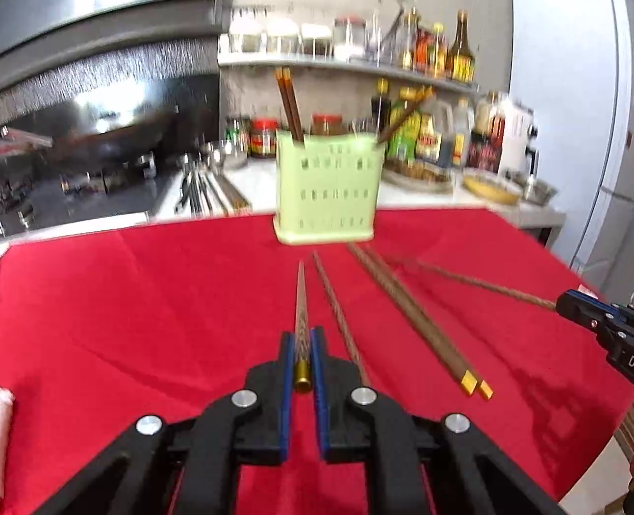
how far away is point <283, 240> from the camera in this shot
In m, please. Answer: 0.410 meters
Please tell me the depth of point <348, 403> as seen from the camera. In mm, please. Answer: 76 millimeters
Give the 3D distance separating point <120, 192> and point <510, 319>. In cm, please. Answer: 71.9 centimeters
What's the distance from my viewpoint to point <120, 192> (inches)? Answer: 21.1 inches
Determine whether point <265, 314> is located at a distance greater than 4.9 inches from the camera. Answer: Yes
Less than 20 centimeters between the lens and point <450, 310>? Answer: No
